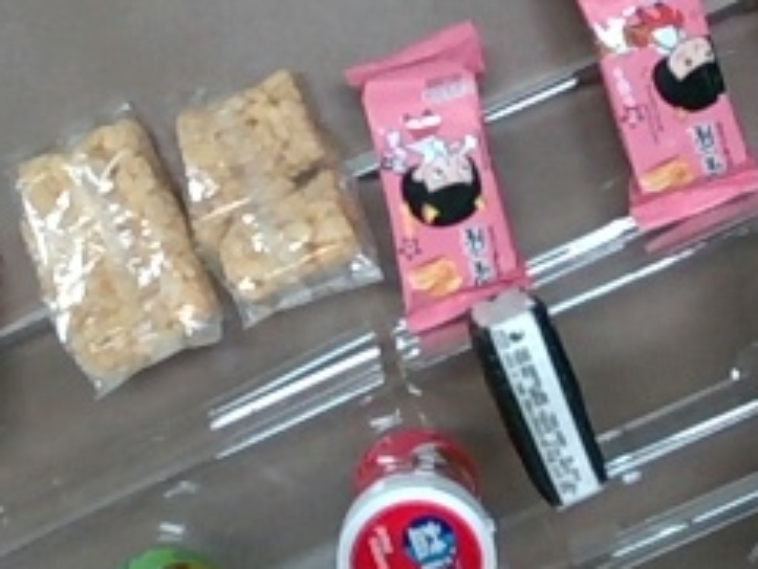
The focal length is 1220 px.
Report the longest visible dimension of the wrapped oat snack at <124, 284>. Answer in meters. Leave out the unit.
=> 0.107
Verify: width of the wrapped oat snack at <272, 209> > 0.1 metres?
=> no
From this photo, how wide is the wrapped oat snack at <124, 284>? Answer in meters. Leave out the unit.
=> 0.074
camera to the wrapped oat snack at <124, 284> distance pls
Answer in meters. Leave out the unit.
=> 0.535
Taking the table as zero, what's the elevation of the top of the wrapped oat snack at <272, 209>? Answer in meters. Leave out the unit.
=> 0.058
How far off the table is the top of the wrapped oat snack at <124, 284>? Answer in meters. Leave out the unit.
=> 0.055
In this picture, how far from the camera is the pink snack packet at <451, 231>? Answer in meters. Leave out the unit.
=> 0.513
